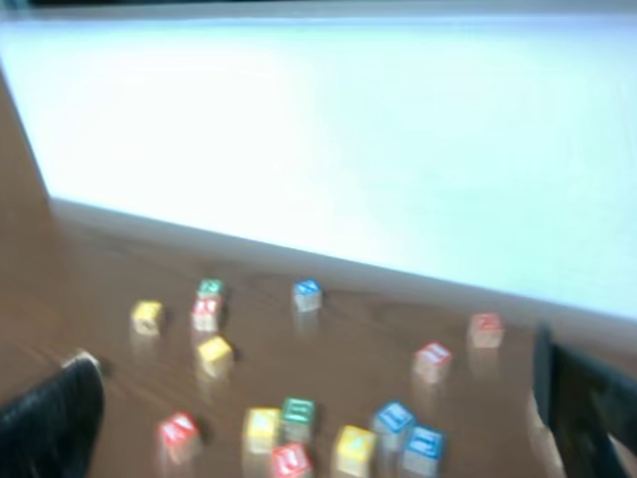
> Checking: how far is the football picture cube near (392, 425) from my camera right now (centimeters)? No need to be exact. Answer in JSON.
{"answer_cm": 41}
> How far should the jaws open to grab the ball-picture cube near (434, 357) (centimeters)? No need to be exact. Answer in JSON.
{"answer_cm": 5}
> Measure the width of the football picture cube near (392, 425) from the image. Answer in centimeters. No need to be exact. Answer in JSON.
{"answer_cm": 3}
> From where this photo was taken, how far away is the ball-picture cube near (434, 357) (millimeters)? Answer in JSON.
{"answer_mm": 482}
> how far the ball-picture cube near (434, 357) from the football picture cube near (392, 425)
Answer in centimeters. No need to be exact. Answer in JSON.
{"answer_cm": 10}
